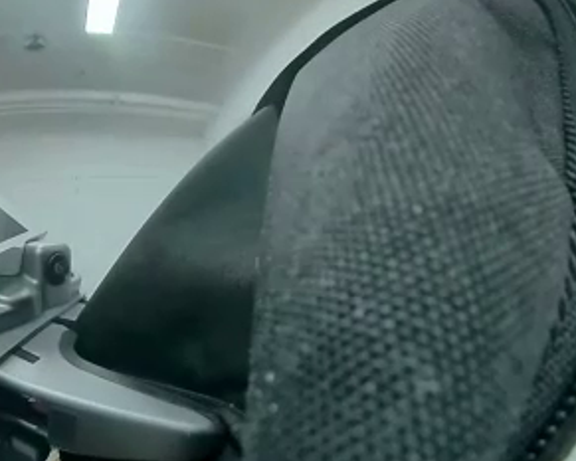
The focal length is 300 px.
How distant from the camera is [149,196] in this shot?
2971mm

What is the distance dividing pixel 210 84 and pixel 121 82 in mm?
871

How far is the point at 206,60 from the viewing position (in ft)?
10.32

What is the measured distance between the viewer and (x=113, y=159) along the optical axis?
2917 mm

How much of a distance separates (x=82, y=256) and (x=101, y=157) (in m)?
0.99

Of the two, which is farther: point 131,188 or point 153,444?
point 131,188

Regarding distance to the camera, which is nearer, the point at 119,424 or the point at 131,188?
the point at 119,424

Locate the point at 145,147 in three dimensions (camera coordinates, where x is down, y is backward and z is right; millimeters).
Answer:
(-892, -3054, -1433)

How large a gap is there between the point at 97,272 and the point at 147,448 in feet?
10.14

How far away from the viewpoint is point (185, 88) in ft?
10.04

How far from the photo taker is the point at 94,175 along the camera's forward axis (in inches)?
110.72

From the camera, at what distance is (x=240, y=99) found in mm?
2631

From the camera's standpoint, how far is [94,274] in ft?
8.57

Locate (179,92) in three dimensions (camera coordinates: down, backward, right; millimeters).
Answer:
(-1421, -3025, -1079)

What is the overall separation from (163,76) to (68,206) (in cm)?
155.2

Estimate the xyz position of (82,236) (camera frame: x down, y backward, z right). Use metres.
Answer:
(-0.044, -2.643, -1.939)

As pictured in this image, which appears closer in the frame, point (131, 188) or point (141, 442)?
point (141, 442)

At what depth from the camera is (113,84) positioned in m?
2.76

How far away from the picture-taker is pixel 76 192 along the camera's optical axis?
2.71 metres

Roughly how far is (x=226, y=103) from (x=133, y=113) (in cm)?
99.6
